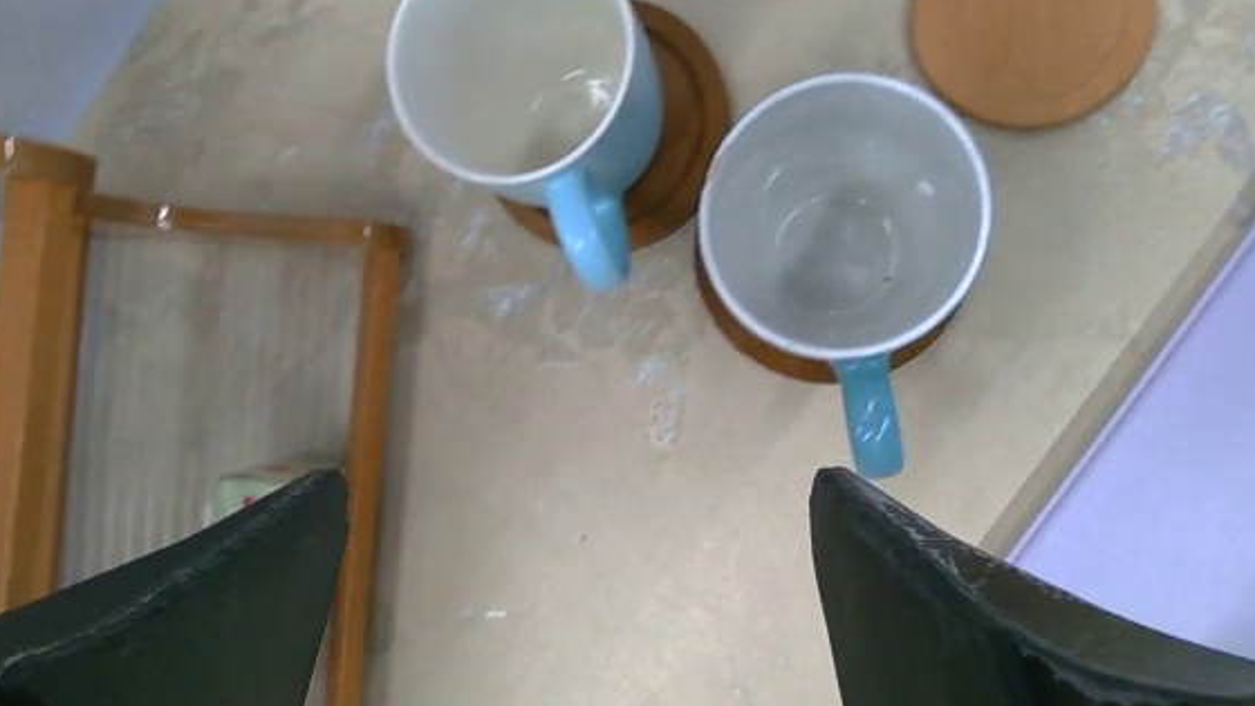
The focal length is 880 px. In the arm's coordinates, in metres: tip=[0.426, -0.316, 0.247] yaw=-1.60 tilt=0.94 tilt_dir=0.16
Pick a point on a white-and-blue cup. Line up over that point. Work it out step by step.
White-and-blue cup: at (846, 209)
Going straight down, the gripper lands at: (731, 443)
Offset right in the picture ≈ 0.048 m
Offset up in the picture ≈ 0.092 m
Picture right, in the arm's axes = (cos(yaw), sin(yaw)) = (cos(-1.60), sin(-1.60)) = (-0.029, -1.000)
Picture up, in the arm's axes = (-sin(yaw), cos(yaw)) = (1.000, -0.029)
Move = offset right × picture right + offset up × picture up = 0.048 × (-0.029, -1.000) + 0.092 × (1.000, -0.029) = (0.091, -0.051) m
New position = tip + move = (0.426, -0.316) + (0.091, -0.051) = (0.517, -0.367) m
Distance to move = √(0.091² + (-0.051)²) = 0.104 m
Lined up already (within 0.02 m)? 0.104 ≥ 0.02, so no
